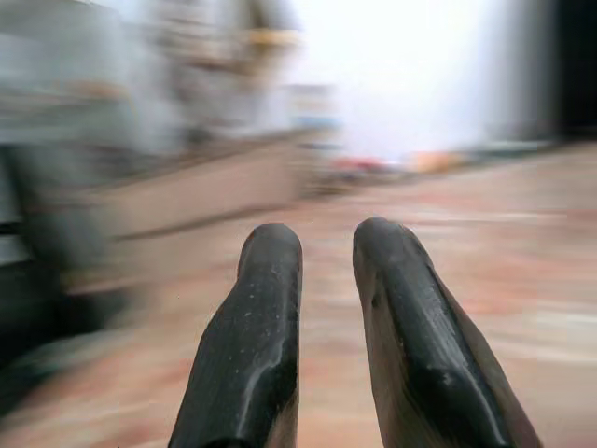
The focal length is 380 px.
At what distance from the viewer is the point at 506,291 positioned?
0.371m

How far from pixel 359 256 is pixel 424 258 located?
0.021 metres

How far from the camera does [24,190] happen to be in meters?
0.819

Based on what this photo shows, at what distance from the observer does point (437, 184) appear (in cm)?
88.1

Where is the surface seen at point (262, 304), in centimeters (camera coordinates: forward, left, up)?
(6.4, 0.7, -1.3)

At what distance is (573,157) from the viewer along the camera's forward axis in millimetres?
879

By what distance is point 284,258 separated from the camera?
78 millimetres

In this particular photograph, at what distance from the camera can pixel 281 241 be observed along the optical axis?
0.086m

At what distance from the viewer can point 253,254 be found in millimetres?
82

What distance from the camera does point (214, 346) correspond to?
59 mm

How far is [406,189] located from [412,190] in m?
0.019

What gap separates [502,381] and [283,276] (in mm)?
42

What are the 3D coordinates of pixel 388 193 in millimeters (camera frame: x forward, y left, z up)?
(890, -201, 74)

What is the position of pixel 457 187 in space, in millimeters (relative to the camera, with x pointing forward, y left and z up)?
(868, -355, 87)

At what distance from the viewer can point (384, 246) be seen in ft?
0.280
